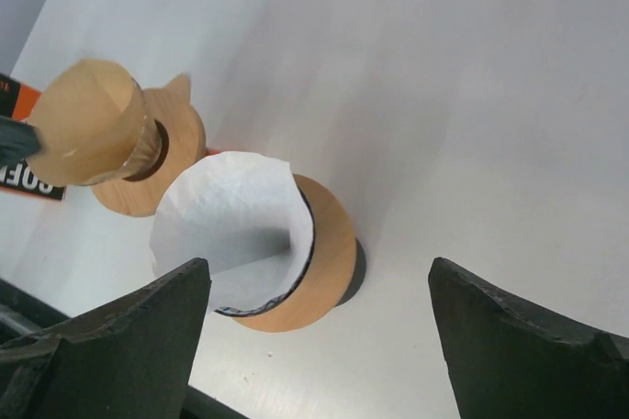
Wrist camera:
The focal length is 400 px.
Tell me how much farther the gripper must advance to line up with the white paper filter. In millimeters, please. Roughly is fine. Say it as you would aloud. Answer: Ninety-two millimetres.
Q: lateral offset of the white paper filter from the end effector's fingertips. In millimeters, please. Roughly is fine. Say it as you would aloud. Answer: Left: sixty-two millimetres.
